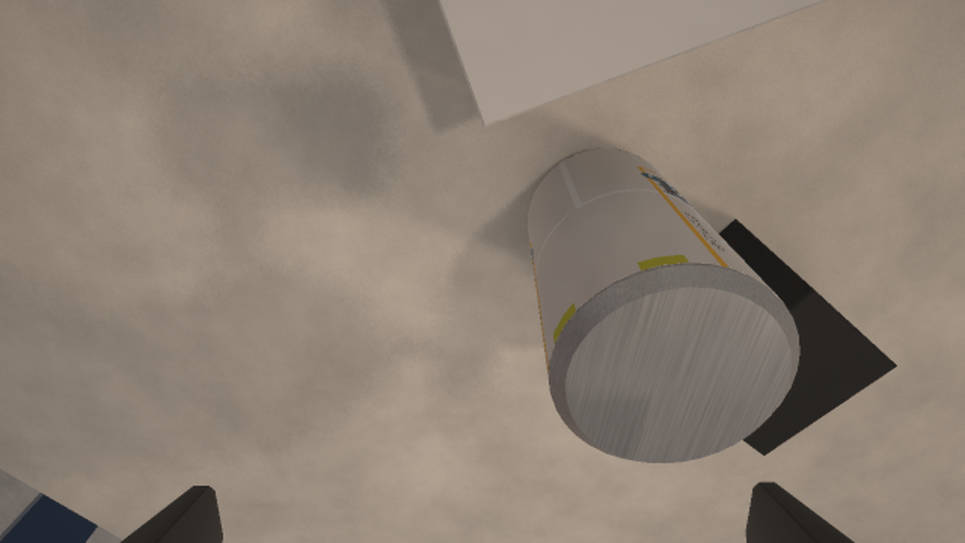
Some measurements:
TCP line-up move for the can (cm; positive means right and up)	4, 3
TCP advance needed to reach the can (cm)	4
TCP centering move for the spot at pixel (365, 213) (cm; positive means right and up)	-6, 3
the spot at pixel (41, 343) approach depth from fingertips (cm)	18
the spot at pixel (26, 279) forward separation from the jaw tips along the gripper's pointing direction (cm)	17
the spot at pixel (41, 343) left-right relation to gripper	left
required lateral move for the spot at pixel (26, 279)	left
